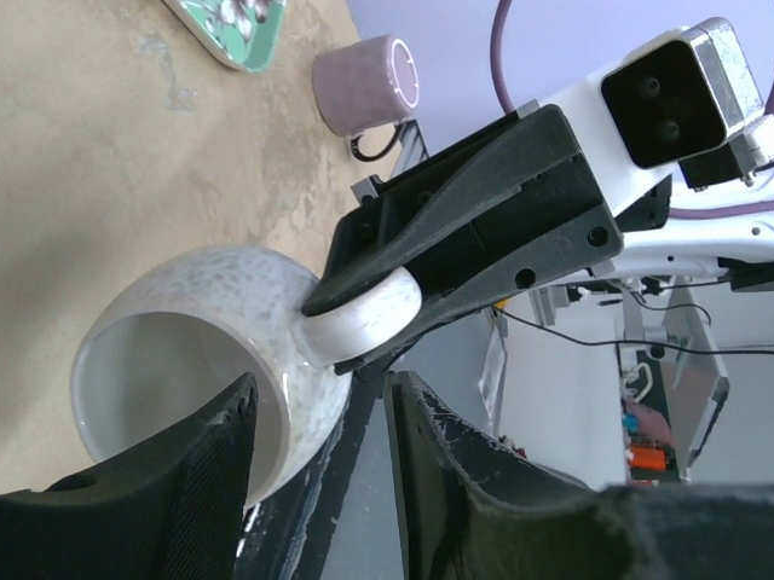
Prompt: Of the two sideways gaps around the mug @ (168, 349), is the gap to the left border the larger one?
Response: No

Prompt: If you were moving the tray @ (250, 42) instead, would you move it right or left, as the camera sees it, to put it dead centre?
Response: Right

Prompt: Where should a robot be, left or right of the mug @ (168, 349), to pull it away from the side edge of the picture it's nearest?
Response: Right

